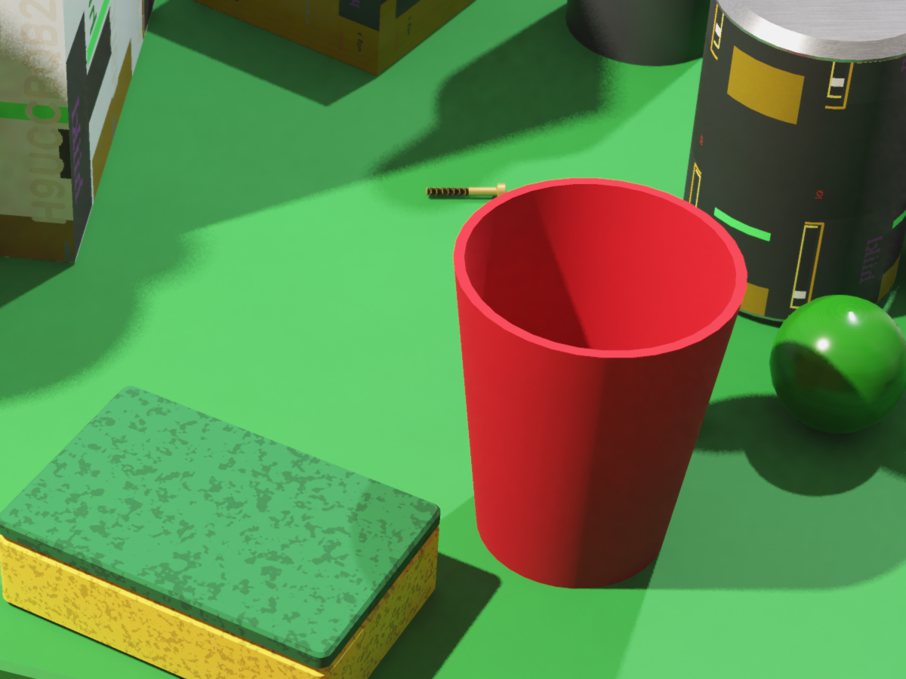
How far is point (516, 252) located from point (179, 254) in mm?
161

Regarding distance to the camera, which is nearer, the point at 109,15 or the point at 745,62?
the point at 745,62

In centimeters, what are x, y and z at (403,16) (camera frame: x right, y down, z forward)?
(-1.8, -11.8, 94.6)

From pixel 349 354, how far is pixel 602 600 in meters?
0.130

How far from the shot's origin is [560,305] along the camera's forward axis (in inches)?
29.80

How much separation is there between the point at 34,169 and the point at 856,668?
12.00 inches

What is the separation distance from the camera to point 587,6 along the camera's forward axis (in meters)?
0.961

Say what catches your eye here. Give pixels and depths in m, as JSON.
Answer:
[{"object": "ball", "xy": [839, 364], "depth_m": 0.778}, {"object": "bolt", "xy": [468, 191], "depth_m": 0.889}]

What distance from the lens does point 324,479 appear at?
0.729 meters

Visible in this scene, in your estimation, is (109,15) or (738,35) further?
(109,15)

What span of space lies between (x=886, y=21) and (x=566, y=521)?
0.189 metres

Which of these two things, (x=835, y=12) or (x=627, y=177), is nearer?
(x=835, y=12)

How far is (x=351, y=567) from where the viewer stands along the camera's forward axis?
0.702 m

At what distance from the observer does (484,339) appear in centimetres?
69.4

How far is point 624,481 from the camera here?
715 millimetres

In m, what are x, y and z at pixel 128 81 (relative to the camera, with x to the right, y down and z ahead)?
(-0.117, -0.093, 0.930)

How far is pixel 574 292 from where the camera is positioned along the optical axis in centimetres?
75.5

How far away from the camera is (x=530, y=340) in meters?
0.680
